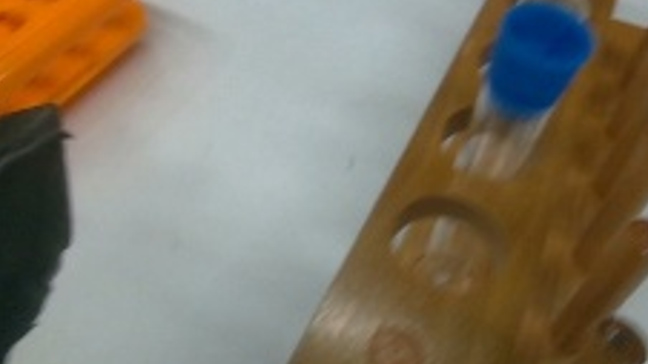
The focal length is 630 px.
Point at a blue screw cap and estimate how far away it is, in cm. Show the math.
Position in the image: (546, 41)
Endpoints: (496, 108), (566, 10)
Apparent size = sqrt((566 - 496)^2 + (108 - 10)^2) = 120 px
Actual size ≈ 2.2 cm
Depth = focal length * actual size / apparent size = 630 * 2.2 / 120 = 11.6 cm
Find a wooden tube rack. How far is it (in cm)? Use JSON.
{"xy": [465, 345], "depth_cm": 11.2}
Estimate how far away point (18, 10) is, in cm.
24.4
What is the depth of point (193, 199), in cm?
23.8
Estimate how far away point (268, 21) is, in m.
0.31
